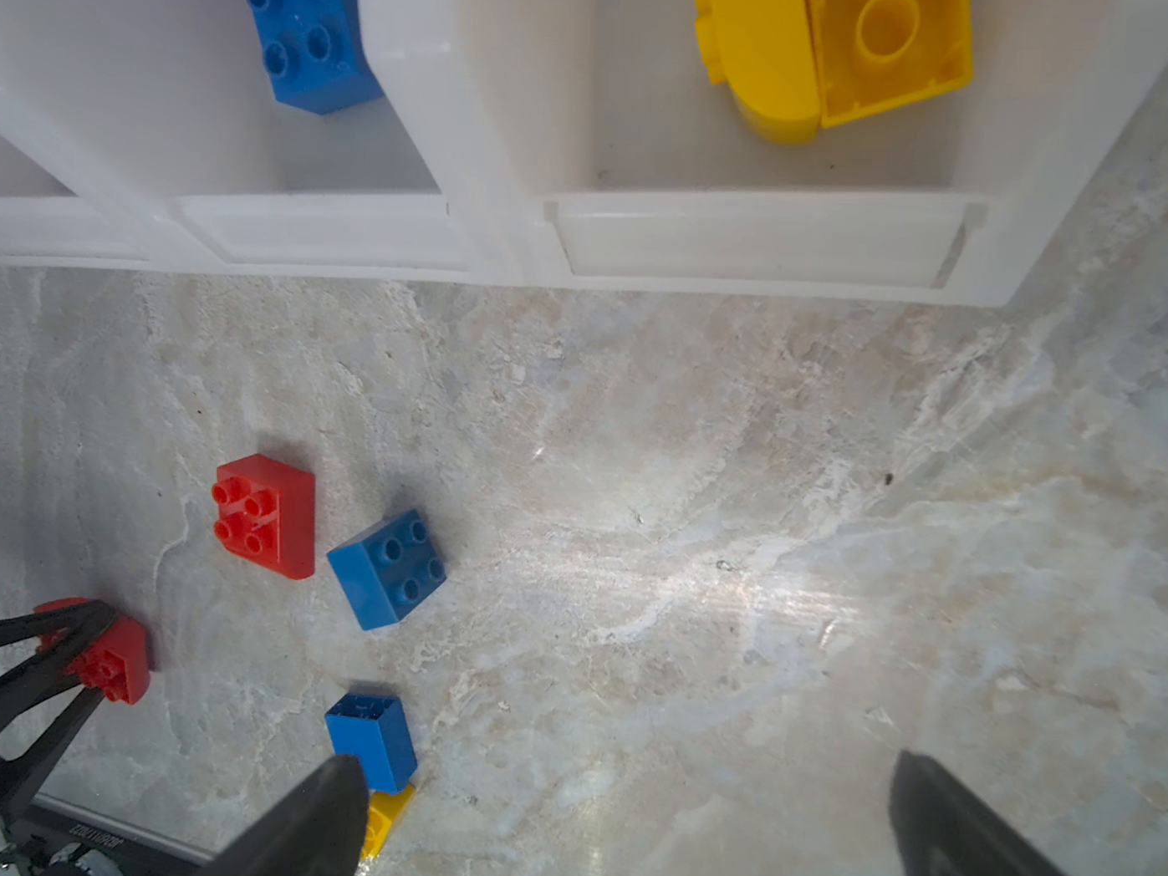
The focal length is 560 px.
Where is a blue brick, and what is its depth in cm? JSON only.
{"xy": [390, 565], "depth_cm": 21.3}
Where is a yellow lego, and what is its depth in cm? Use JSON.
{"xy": [390, 806], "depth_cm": 27.1}
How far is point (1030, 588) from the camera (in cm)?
17.4
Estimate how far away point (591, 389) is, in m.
0.196
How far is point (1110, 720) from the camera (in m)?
0.178
